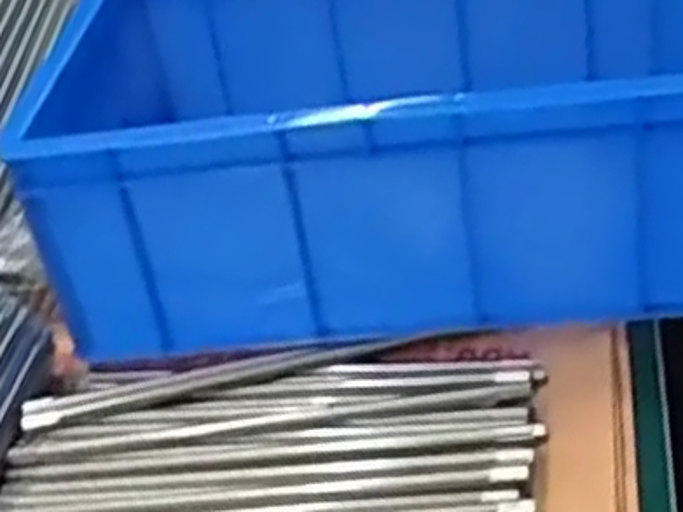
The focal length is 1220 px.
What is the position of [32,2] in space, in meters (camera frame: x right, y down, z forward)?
(-0.195, -0.159, 0.775)

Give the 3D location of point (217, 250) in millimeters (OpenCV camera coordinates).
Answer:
(-58, -2, 570)

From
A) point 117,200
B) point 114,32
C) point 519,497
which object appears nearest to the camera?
point 519,497

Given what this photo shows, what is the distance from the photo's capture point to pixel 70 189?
553mm

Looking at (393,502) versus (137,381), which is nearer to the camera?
(393,502)

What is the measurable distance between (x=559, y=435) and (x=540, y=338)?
68 mm

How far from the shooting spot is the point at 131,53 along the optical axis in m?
0.759

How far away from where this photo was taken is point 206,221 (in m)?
0.560

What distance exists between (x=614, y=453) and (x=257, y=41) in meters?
0.384

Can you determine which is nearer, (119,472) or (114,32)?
(119,472)

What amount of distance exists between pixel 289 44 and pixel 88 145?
27.2cm

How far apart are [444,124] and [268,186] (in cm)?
8.4

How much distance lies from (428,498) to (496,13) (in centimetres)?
33.7

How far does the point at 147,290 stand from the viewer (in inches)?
22.99

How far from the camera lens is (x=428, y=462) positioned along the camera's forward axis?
51.9 centimetres

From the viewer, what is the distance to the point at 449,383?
568 mm

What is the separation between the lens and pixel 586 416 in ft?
1.749

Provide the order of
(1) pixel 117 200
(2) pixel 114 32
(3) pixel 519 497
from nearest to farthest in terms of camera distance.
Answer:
1. (3) pixel 519 497
2. (1) pixel 117 200
3. (2) pixel 114 32

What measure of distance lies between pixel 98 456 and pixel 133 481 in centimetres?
2.6

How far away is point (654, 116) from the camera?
0.515m

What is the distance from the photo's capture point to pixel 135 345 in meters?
0.601

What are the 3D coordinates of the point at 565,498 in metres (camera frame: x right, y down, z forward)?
(0.092, 0.100, 0.500)

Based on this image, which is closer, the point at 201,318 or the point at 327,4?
the point at 201,318
